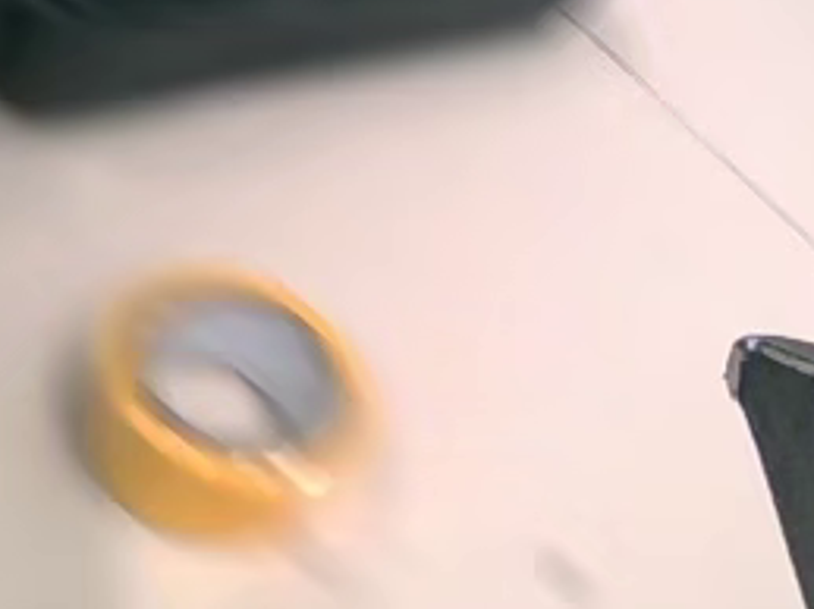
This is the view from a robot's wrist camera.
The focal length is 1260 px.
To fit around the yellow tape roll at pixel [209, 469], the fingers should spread 48 millimetres.
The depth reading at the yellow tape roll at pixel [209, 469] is 197 millimetres.
